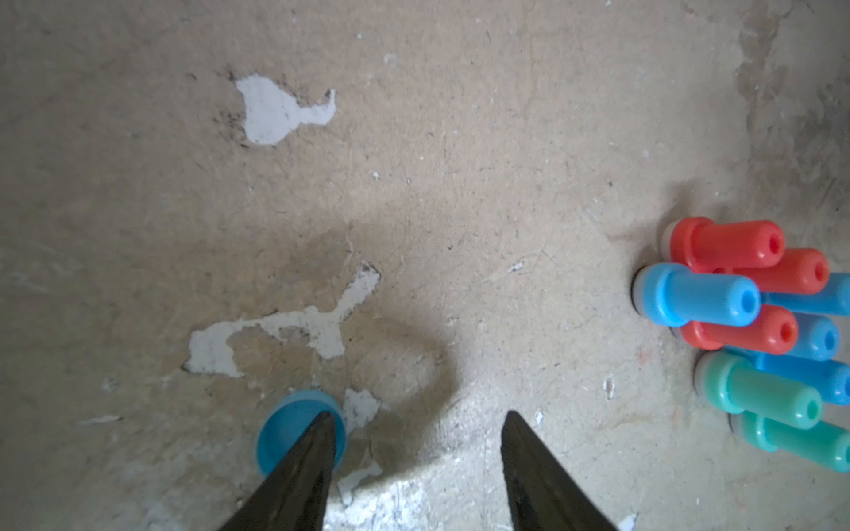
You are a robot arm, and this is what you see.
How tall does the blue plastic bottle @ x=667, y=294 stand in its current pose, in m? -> 0.035 metres
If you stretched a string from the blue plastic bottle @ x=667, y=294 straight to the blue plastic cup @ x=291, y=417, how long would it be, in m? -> 0.152 metres
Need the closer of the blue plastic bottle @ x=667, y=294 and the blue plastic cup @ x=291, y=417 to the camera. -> the blue plastic cup
